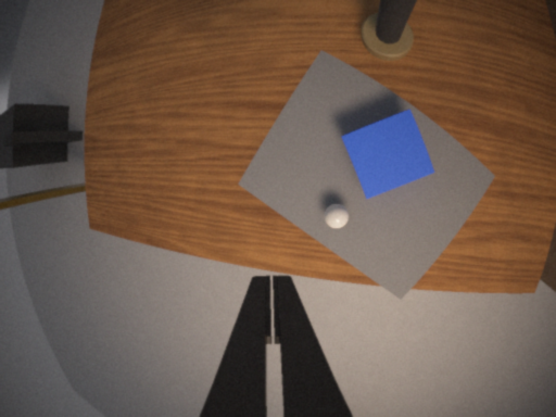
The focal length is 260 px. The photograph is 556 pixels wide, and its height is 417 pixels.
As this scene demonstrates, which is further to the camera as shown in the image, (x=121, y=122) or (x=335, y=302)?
(x=335, y=302)

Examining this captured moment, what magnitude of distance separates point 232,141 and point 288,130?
10.7 centimetres

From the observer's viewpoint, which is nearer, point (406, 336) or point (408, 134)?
point (408, 134)

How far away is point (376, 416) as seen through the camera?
1296 millimetres

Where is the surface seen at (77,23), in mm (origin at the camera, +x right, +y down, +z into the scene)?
(-1783, -1648, 1393)

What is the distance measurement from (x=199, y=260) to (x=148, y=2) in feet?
4.085

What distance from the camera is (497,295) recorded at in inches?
37.76

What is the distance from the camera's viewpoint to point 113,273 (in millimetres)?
1676

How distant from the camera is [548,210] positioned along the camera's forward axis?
1.019ft

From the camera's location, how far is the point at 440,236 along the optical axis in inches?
15.39

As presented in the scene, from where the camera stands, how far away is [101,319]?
6.269 ft

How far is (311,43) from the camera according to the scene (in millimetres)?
391

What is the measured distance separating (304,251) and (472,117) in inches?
15.35

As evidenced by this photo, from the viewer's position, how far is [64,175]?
168.2 cm

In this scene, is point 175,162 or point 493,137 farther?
point 175,162

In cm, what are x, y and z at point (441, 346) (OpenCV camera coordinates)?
(90.2, 76.4, 109.4)

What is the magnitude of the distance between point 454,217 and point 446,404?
68.27 inches
